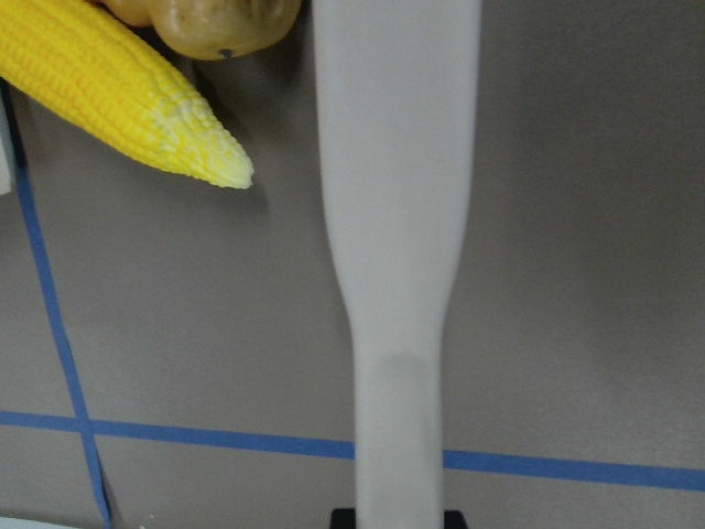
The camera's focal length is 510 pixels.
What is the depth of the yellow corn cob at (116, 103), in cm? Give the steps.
Real size: about 4.1 cm
Opposite edges: (96, 135), (152, 50)
Size in the image = sqrt((152 - 96)^2 + (135 - 50)^2) = 102 px
Distance from the camera = focal length * real size / size in the image = 510 * 4.1 / 102 = 20.5 cm
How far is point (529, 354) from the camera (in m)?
0.220
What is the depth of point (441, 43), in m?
0.126
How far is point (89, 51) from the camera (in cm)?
19.6
